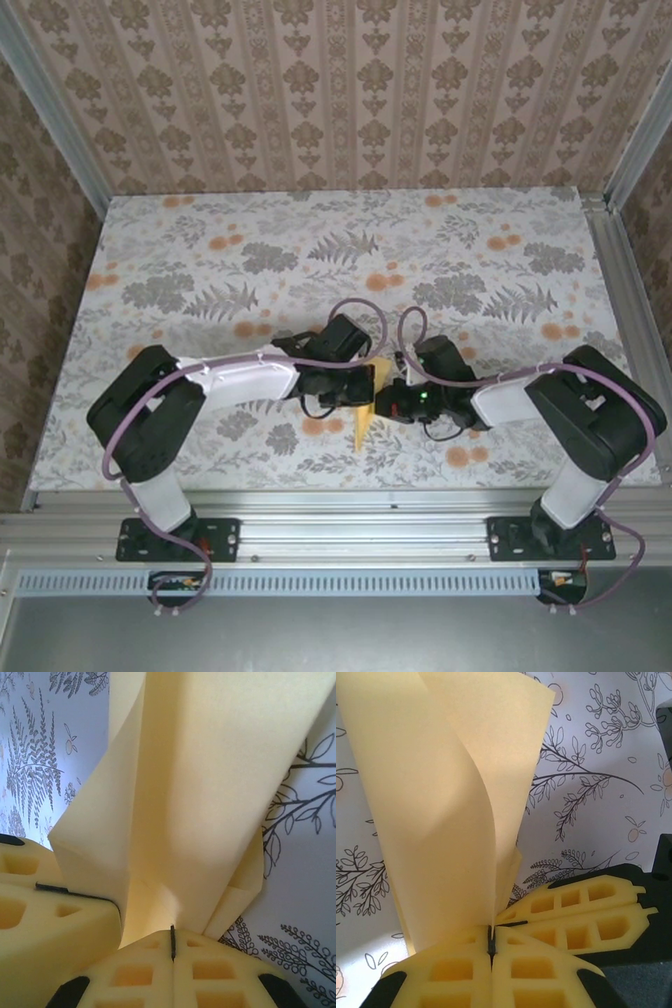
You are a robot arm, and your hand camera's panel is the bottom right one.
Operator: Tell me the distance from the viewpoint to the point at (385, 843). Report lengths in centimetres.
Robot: Around 8.8cm.
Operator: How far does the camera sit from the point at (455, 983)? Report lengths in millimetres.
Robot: It's about 59mm away.
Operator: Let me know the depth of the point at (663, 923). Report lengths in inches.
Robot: Somewhere near 3.3in.
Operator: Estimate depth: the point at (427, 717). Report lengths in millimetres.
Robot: 78mm from the camera.
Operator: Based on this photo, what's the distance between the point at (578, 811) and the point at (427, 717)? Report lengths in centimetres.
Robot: approx 8.5cm
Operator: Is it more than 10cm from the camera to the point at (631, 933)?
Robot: No
